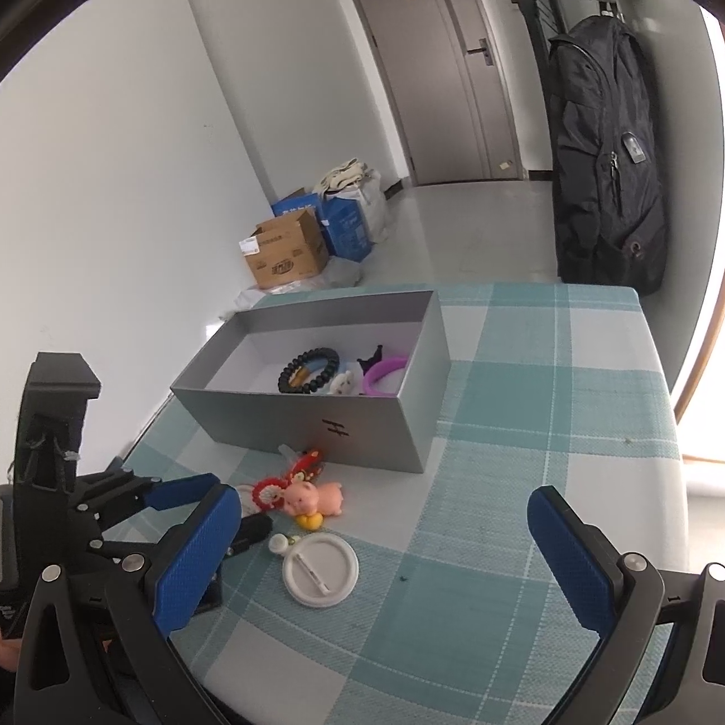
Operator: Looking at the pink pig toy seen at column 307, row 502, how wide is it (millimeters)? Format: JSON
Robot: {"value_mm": 33}
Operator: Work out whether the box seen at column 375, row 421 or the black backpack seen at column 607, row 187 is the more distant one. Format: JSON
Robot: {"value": "black backpack"}
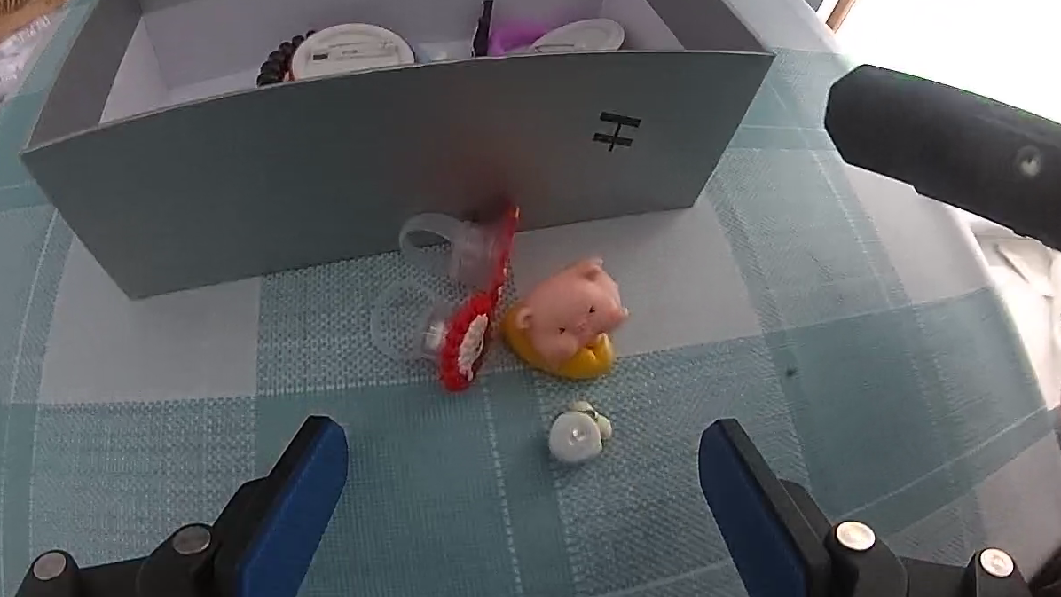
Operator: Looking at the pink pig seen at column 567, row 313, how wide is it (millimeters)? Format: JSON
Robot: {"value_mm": 26}
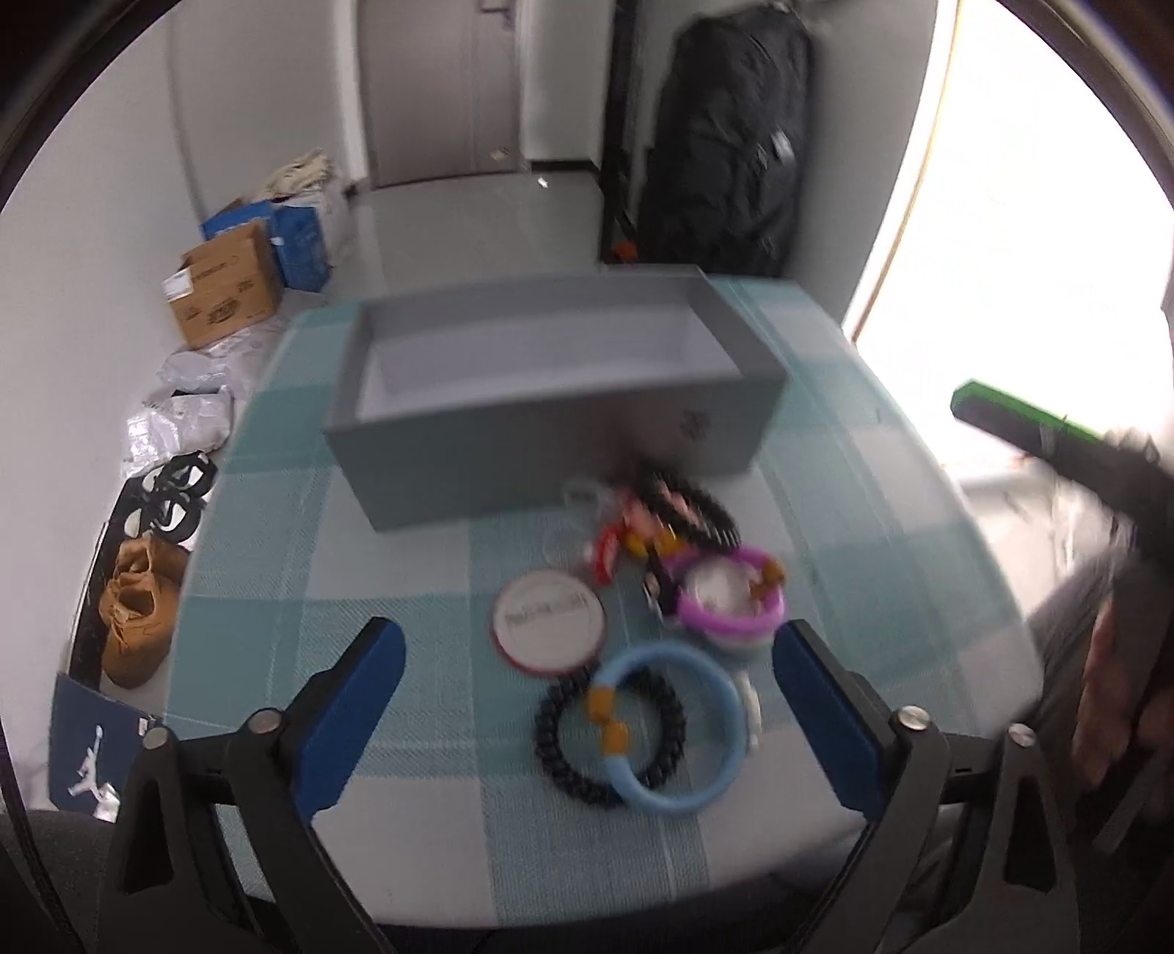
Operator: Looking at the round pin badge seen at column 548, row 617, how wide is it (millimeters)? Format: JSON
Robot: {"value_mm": 41}
